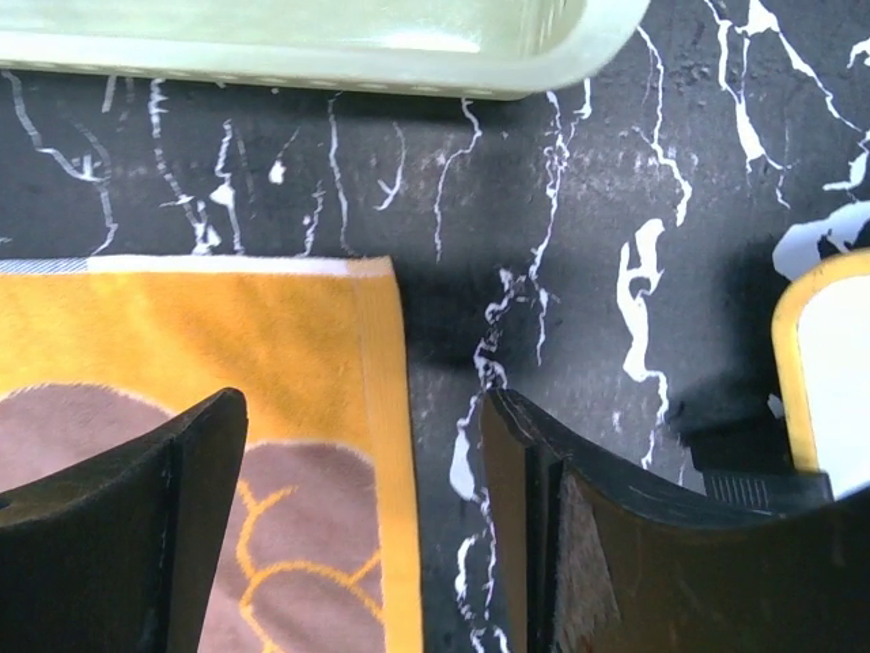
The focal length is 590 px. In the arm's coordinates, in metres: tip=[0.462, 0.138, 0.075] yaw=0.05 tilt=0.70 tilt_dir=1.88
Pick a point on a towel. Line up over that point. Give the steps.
Towel: at (3, 363)
Going straight down, the gripper lands at: (401, 347)
Offset right in the image ≈ -0.161 m
Offset up in the image ≈ -0.013 m
Image right, in the arm's axes = (cos(yaw), sin(yaw)) = (cos(0.05), sin(0.05)) = (0.999, 0.050)
Image up, in the arm's axes = (-sin(yaw), cos(yaw)) = (-0.050, 0.999)
Move = offset right × image right + offset up × image up = -0.161 × (0.999, 0.050) + (-0.013) × (-0.050, 0.999) = (-0.160, -0.021) m
Goal = tip + move = (0.462, 0.138) + (-0.160, -0.021) = (0.302, 0.117) m
Length of the move = √((-0.160)² + (-0.021)²) = 0.161 m
Lined up to begin with (within 0.02 m)? 0.161 ≥ 0.02, so no
